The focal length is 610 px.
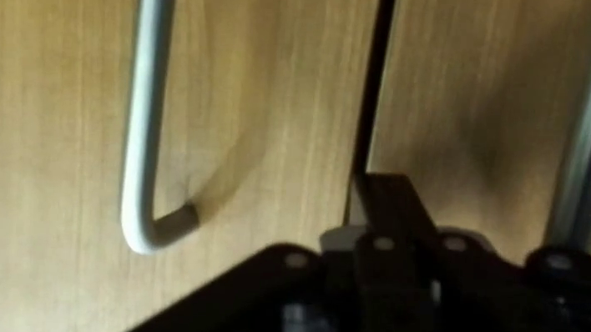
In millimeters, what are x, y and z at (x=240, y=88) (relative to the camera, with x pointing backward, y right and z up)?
(-189, -17, 24)

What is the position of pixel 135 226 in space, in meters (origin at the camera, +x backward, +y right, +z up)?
(-0.177, -0.046, -0.018)

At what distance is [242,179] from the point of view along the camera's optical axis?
0.639 feet

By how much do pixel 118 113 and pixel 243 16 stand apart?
2.21 inches

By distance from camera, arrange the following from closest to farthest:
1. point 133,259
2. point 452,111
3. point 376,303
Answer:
point 376,303
point 452,111
point 133,259

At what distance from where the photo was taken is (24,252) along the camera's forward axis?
0.232 m

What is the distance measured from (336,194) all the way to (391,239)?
0.057 m

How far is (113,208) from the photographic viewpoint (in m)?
0.213

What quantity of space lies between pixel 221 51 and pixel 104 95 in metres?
0.046

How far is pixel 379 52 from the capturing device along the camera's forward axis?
0.174 metres

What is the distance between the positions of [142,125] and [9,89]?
0.083m

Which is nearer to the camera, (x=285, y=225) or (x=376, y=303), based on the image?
(x=376, y=303)

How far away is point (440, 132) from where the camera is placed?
0.565ft

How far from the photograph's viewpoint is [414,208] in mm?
146

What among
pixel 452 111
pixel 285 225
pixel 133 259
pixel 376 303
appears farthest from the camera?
pixel 133 259

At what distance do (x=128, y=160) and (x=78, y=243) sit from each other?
67 millimetres

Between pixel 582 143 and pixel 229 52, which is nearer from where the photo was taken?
pixel 582 143

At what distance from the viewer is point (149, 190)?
0.575 feet

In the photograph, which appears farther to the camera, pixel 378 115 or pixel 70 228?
pixel 70 228

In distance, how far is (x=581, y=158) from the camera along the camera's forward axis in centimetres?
12.9

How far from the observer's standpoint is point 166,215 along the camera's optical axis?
0.196 m

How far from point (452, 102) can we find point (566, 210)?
0.048m

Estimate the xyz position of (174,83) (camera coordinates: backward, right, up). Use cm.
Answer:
(-19.6, -3.9, 2.7)
